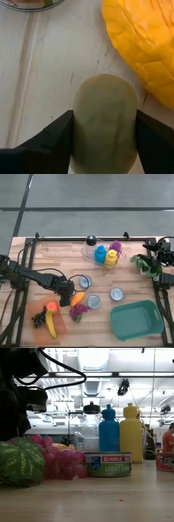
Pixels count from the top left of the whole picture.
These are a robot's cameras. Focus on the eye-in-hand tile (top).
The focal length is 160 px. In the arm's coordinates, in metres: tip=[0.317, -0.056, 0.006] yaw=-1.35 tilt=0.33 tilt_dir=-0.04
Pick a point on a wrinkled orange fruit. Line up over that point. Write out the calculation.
Wrinkled orange fruit: pixel (170, 53)
Where the gripper would land: (104, 115)
Offset right in the picture ≈ 0.032 m
Offset up in the picture ≈ 0.039 m
Picture right, in the arm's axes = (cos(yaw), sin(yaw)) = (cos(-1.35), sin(-1.35)) = (0.219, -0.976)
Picture up, in the arm's axes = (-sin(yaw), cos(yaw)) = (0.976, 0.219)
Move = offset right × picture right + offset up × picture up = 0.032 × (0.219, -0.976) + 0.039 × (0.976, 0.219) = (0.045, -0.023) m
Target = tip + move = (0.317, -0.056) + (0.045, -0.023) = (0.362, -0.079) m
Length of the move = √(0.045² + (-0.023)²) = 0.051 m
Lined up to begin with (within 0.02 m)? 0.051 ≥ 0.02, so no
